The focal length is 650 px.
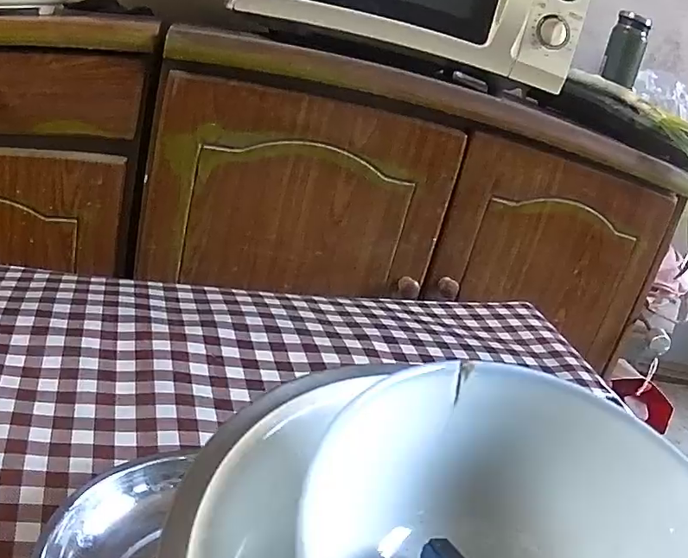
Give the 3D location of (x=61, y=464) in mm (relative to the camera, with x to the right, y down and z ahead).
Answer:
(-185, 116, 380)

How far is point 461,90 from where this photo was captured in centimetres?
76.5

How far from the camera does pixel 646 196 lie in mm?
877

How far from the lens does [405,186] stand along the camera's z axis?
799mm

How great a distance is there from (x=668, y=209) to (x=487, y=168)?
319 millimetres

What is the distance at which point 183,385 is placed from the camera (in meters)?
0.49

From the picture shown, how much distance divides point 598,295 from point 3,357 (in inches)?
31.96

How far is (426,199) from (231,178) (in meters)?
0.24

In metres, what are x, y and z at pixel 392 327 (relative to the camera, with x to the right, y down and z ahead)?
(0.052, 0.051, 0.684)

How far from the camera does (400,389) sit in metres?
0.14

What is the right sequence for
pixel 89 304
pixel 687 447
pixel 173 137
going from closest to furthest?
pixel 89 304 → pixel 173 137 → pixel 687 447

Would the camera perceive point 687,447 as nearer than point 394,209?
No

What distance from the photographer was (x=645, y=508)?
0.15 m

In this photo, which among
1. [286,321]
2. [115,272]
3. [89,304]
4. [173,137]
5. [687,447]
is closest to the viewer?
[89,304]

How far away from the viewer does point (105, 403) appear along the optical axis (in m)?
0.45

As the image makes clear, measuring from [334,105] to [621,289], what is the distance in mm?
525

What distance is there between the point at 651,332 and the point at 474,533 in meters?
0.93

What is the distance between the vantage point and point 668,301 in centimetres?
116.4

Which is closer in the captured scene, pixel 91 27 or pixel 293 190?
pixel 91 27

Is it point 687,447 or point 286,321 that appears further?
point 687,447

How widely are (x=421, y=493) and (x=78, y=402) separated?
36.0 cm

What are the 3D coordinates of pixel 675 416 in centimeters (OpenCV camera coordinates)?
(98.7, 36.3, 170.1)

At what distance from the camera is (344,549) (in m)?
0.13
